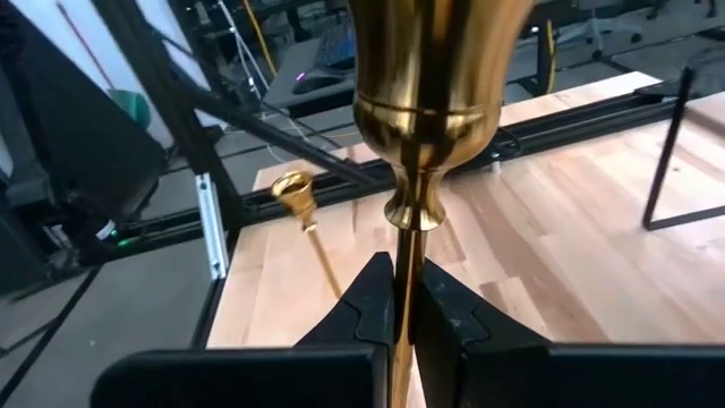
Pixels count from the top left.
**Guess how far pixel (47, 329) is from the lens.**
Pixel (47, 329) sits about 1.82 m away.

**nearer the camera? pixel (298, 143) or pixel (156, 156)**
That's pixel (298, 143).

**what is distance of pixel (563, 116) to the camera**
I'd estimate 0.60 m.

